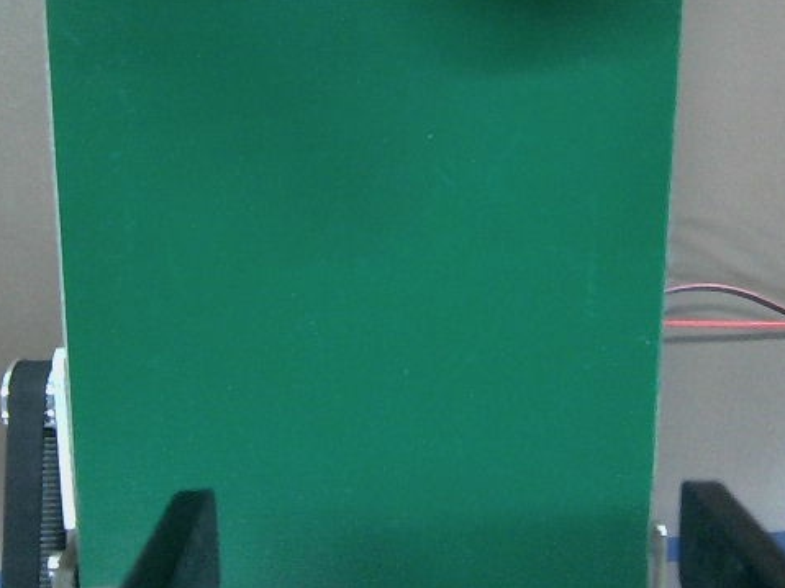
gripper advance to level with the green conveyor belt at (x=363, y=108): 3 centimetres
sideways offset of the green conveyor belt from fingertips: left 2 centimetres
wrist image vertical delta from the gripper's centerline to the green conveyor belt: up 8 centimetres
